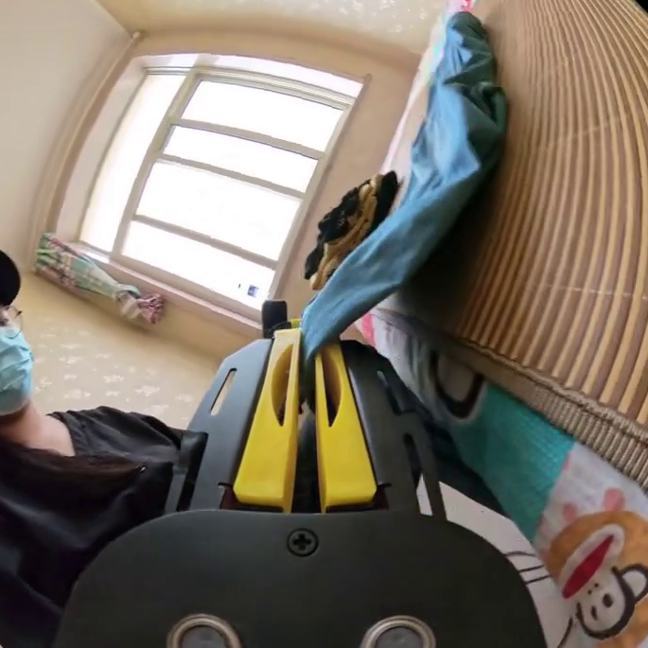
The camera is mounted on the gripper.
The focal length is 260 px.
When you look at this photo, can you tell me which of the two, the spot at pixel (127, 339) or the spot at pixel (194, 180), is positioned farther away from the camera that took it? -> the spot at pixel (194, 180)
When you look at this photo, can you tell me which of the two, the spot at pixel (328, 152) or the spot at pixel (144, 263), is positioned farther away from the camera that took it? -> the spot at pixel (144, 263)
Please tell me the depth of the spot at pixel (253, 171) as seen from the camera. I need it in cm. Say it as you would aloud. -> one hundred fifty-three centimetres
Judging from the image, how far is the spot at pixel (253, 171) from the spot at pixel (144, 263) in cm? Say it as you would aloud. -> one hundred centimetres
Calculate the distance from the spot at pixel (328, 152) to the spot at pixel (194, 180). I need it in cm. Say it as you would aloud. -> ninety-three centimetres
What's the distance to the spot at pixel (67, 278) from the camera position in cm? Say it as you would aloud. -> one hundred thirty-three centimetres
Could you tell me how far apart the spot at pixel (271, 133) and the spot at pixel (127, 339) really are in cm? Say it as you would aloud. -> one hundred sixty-two centimetres
